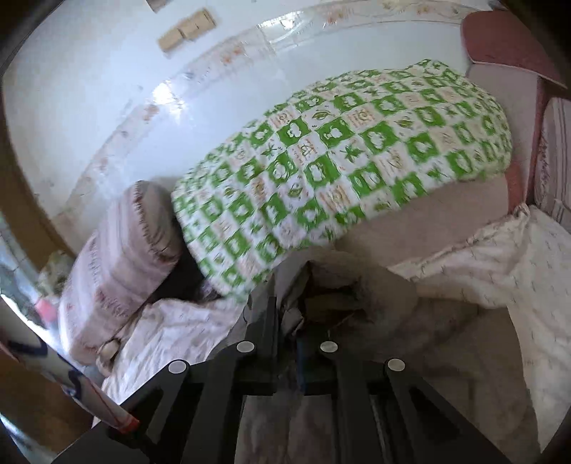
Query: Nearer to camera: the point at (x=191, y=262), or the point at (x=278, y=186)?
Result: The point at (x=278, y=186)
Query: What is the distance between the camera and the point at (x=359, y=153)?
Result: 258 mm
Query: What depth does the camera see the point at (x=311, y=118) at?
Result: 280 mm
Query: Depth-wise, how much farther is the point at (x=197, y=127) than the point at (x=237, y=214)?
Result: 172 mm
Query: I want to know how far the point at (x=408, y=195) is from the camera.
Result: 253 mm
